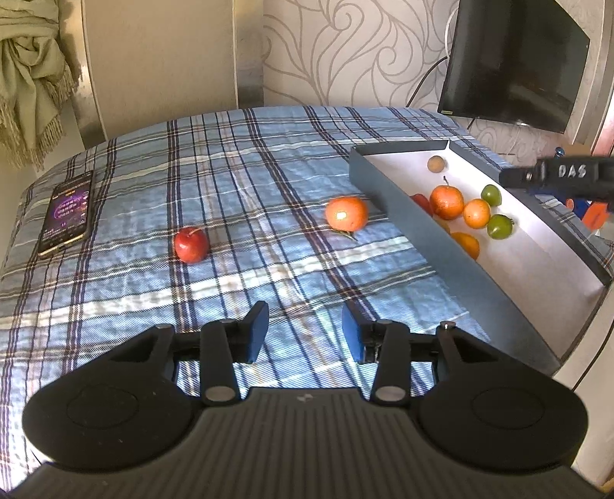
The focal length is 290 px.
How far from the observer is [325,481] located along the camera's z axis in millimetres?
38

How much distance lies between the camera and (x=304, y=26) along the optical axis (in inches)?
18.65

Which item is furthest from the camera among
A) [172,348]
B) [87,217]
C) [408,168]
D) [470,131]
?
[470,131]

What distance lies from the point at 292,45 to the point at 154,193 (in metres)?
0.44

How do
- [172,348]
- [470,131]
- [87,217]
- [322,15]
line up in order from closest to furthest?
[172,348]
[87,217]
[322,15]
[470,131]

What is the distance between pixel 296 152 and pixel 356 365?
0.987 ft

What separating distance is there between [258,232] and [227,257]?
0.04 metres

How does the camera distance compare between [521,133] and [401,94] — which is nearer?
[401,94]

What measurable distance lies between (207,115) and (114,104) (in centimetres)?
22.1

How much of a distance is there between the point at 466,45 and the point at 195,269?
0.77m

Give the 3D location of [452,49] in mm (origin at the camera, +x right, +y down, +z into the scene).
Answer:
(356, -485, 509)

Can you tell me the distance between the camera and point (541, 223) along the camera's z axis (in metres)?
0.26

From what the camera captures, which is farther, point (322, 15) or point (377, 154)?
point (322, 15)

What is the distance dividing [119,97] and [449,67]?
2.451ft

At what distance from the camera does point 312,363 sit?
6.89 inches

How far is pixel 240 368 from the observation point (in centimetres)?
17.0

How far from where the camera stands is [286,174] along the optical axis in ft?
1.12

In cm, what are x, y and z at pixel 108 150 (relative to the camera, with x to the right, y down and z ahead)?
(-31.8, -15.7, 36.1)

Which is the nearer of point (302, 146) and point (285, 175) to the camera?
point (285, 175)

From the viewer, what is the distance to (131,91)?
412mm

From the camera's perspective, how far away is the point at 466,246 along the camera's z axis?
0.22 m

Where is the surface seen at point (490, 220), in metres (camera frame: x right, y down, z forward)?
(0.193, -0.029, 0.259)

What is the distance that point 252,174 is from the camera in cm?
33.7
